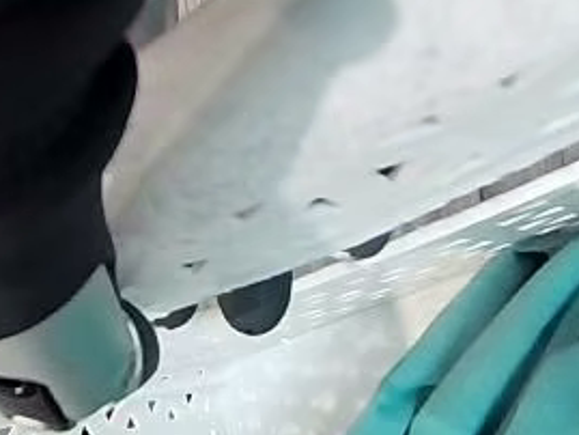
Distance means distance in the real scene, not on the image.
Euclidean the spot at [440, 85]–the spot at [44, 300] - 53 mm
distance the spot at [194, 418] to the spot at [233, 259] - 180 mm
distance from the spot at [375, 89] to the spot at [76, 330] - 47 mm
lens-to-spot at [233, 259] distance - 111 mm
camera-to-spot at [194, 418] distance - 272 mm
